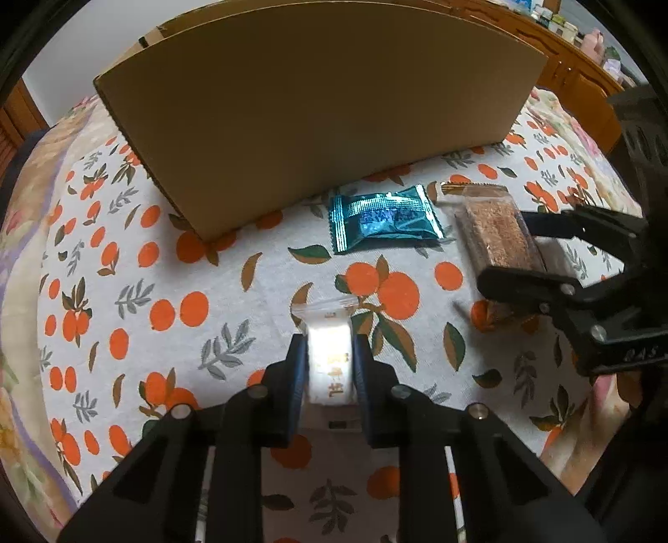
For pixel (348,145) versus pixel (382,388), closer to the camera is pixel (382,388).
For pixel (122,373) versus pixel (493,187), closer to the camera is pixel (122,373).
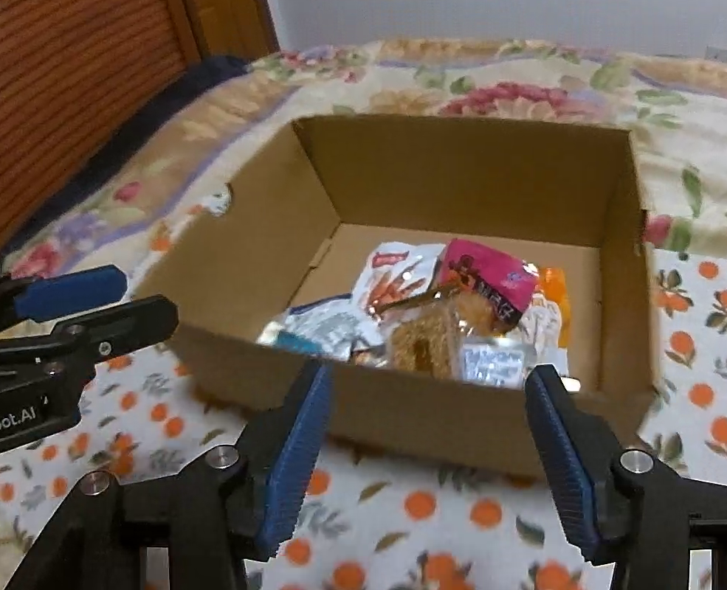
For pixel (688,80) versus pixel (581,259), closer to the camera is pixel (581,259).
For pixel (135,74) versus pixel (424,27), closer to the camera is pixel (135,74).
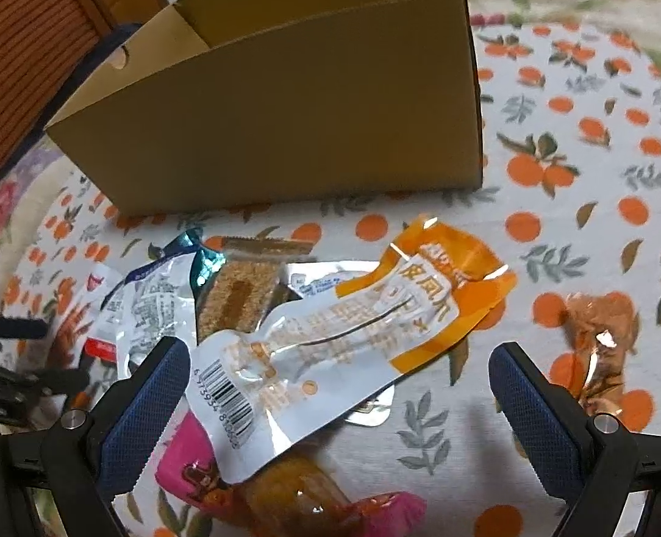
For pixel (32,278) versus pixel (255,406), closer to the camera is pixel (255,406).
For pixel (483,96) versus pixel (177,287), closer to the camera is pixel (177,287).
